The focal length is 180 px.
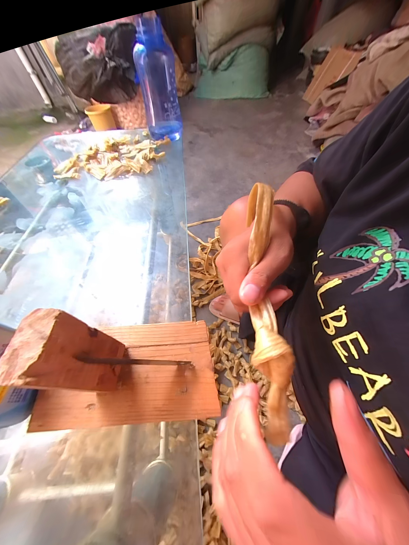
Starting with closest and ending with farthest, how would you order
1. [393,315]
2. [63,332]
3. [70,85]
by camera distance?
[63,332], [393,315], [70,85]

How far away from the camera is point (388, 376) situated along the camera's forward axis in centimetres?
14.7

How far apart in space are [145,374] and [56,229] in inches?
13.19

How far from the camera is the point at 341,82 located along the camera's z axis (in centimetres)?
159.6

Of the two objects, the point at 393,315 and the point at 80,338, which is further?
the point at 393,315

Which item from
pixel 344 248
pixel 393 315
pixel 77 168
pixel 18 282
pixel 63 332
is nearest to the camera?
pixel 63 332

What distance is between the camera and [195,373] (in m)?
0.176

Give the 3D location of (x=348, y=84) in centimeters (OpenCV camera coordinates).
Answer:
(119.7, -157.0, 149.6)

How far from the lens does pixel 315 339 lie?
233 mm

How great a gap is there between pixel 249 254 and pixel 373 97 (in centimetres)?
188.4

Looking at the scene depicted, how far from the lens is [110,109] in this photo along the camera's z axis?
4.616ft

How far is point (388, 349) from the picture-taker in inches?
5.93

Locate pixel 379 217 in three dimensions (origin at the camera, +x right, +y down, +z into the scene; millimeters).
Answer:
(171, -53, 175)

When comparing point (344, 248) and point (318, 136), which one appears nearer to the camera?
point (344, 248)

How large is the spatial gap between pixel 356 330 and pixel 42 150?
2.835 feet

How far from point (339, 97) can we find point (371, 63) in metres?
0.329

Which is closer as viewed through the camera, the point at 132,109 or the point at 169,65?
the point at 169,65

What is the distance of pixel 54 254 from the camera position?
1.040 ft

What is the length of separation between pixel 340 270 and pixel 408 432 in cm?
13.8

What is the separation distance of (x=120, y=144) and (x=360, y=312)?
2.282 feet

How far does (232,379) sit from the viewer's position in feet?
1.868

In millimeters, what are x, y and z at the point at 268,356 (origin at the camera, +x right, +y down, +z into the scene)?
(42, 56, 120)

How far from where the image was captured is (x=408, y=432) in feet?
0.439
